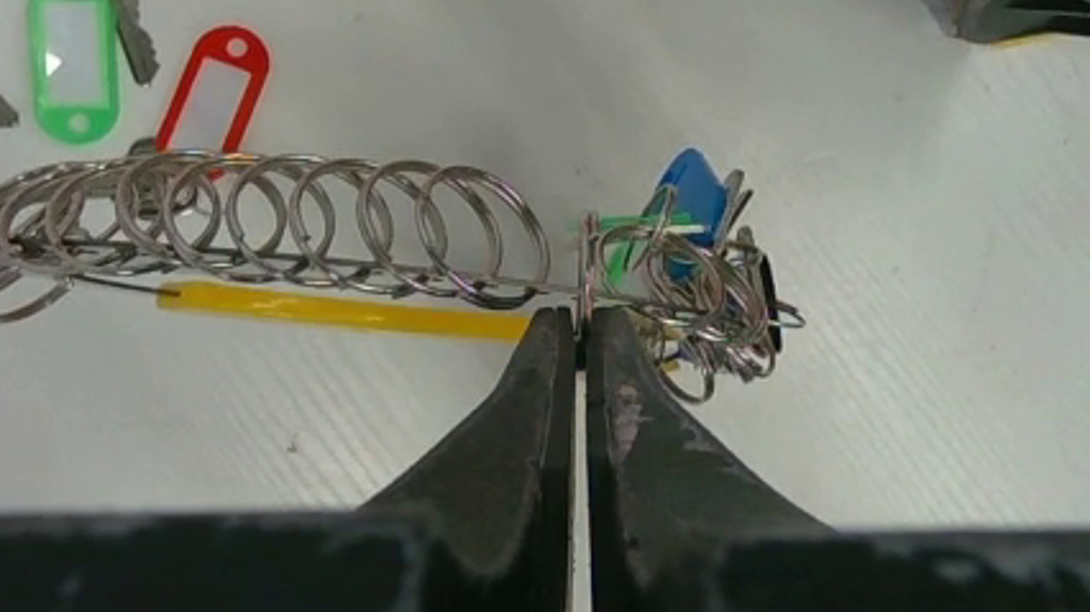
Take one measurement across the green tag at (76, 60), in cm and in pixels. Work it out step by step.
Actual span ≈ 2.3 cm
Endpoints: (31, 63), (115, 58)
Span in the image = √((115 − 31)² + (63 − 58)²) = 84 px
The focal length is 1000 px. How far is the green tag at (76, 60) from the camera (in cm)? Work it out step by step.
Depth = focal length × actual span / span in the image = 1000 × 2.3 / 84 = 27.4 cm
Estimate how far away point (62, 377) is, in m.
0.28
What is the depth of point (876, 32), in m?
0.32
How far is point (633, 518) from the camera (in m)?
0.07
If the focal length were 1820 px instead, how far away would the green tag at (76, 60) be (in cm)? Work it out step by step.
Depth = focal length × actual span / span in the image = 1820 × 2.3 / 84 = 49.8 cm
